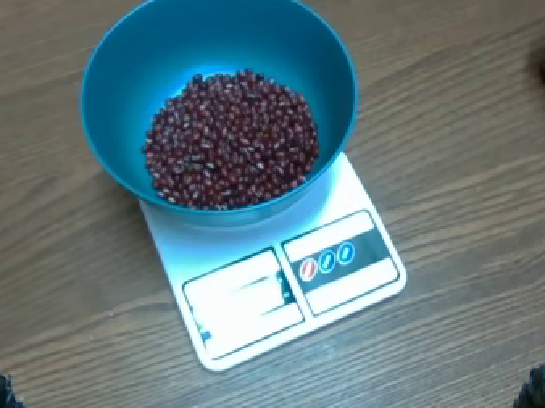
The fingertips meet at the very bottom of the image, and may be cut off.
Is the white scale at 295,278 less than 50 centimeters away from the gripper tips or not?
Yes.

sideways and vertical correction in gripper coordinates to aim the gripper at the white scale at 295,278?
Right: 1.5 centimeters / down: 12.0 centimeters.

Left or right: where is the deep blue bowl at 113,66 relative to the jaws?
Left.

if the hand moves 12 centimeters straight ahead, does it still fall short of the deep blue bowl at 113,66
Yes.

